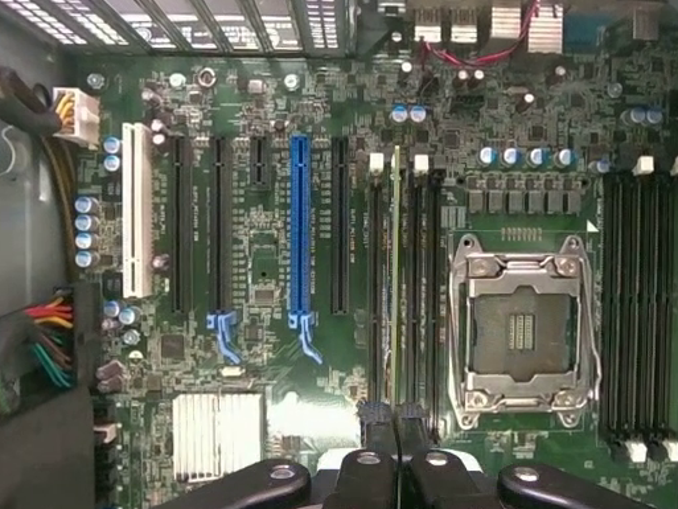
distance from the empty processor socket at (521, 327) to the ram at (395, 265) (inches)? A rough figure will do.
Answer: Approximately 3 in.
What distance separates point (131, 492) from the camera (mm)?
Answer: Approximately 278 mm.
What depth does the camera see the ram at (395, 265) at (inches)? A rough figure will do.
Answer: Approximately 10 in.
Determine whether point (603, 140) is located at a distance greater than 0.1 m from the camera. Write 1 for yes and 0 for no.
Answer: 1
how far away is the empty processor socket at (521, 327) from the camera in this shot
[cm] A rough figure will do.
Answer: Approximately 27 cm.
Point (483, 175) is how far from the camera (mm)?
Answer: Approximately 270 mm.
